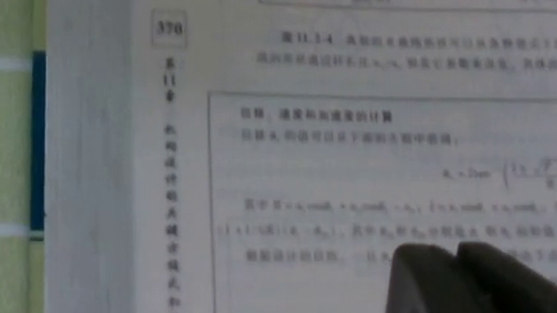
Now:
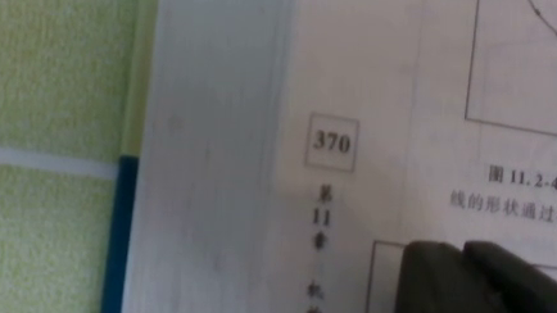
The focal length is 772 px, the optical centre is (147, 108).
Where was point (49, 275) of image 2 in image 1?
out of view
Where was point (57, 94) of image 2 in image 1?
out of view
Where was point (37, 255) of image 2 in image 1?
out of view
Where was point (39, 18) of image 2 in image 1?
out of view
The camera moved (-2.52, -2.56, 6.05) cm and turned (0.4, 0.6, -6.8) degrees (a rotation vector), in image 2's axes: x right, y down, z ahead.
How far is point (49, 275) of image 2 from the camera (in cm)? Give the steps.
Same point in image 1: out of view, so can't triangulate
Estimated depth ~ 13.9 cm
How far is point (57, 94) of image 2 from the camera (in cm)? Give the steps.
Same point in image 1: out of view, so can't triangulate
Estimated depth ~ 14.5 cm
